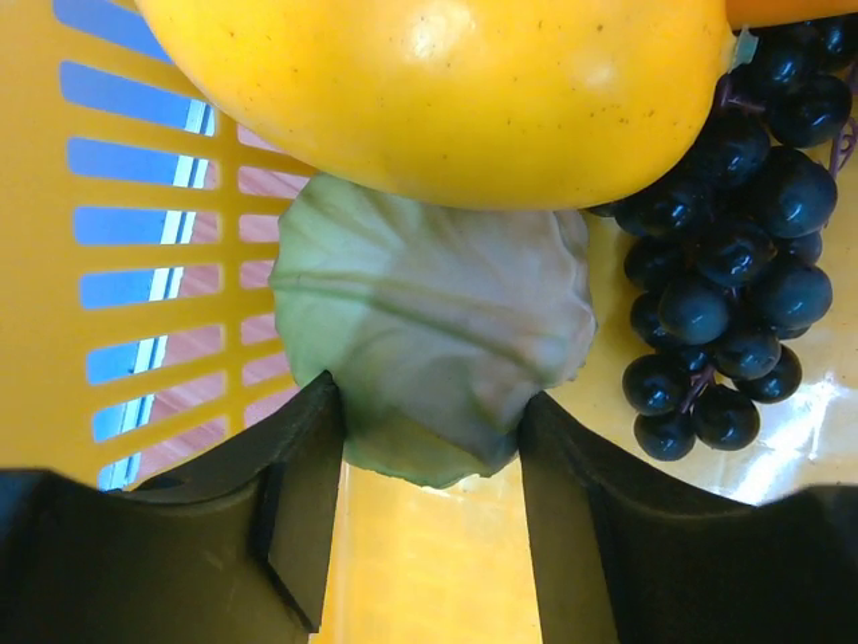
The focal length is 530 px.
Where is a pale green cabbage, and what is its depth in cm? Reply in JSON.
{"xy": [443, 314], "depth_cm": 11.9}
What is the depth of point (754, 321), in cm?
13.8
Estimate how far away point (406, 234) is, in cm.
11.9
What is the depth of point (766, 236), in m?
0.134
